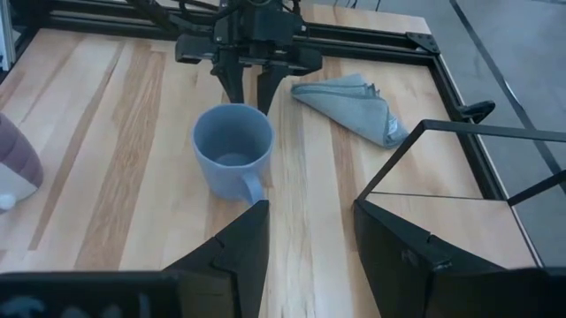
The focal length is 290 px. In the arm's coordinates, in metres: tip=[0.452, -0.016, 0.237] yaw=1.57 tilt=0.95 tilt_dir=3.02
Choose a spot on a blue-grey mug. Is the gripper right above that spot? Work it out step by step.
Blue-grey mug: pixel (233, 131)
Where the gripper would land: (258, 299)
Error right in the image ≈ -0.046 m
Error up in the image ≈ 0.183 m
Image right, in the arm's axes = (cos(yaw), sin(yaw)) = (cos(1.57), sin(1.57)) = (0.001, 1.000)
Image up, in the arm's axes = (-sin(yaw), cos(yaw)) = (-1.000, 0.001)
Move = error right × image right + error up × image up = -0.046 × (0.001, 1.000) + 0.183 × (-1.000, 0.001) = (-0.183, -0.046) m
Target = tip + move = (0.452, -0.016) + (-0.183, -0.046) = (0.269, -0.062) m
Length of the move = √((-0.183)² + (-0.046)²) = 0.189 m
Lined up (within 0.02 m)? 0.189 ≥ 0.02, so no
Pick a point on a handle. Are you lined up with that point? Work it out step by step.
Handle: pixel (254, 189)
Where the gripper would land: (258, 299)
Error right in the image ≈ -0.015 m
Error up in the image ≈ 0.096 m
Image right, in the arm's axes = (cos(yaw), sin(yaw)) = (cos(1.57), sin(1.57)) = (0.001, 1.000)
Image up, in the arm's axes = (-sin(yaw), cos(yaw)) = (-1.000, 0.001)
Move = error right × image right + error up × image up = -0.015 × (0.001, 1.000) + 0.096 × (-1.000, 0.001) = (-0.096, -0.015) m
Target = tip + move = (0.452, -0.016) + (-0.096, -0.015) = (0.356, -0.031) m
Length of the move = √((-0.096)² + (-0.015)²) = 0.097 m
Lined up (within 0.02 m)? 0.097 ≥ 0.02, so no
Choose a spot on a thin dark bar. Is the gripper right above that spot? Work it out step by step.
Thin dark bar: pixel (541, 188)
Where the gripper would land: (258, 299)
Error right in the image ≈ 0.318 m
Error up in the image ≈ 0.112 m
Image right, in the arm's axes = (cos(yaw), sin(yaw)) = (cos(1.57), sin(1.57)) = (0.001, 1.000)
Image up, in the arm's axes = (-sin(yaw), cos(yaw)) = (-1.000, 0.001)
Move = error right × image right + error up × image up = 0.318 × (0.001, 1.000) + 0.112 × (-1.000, 0.001) = (-0.112, 0.318) m
Target = tip + move = (0.452, -0.016) + (-0.112, 0.318) = (0.340, 0.302) m
Length of the move = √((-0.112)² + 0.318²) = 0.337 m
Lined up (within 0.02 m)? 0.337 ≥ 0.02, so no
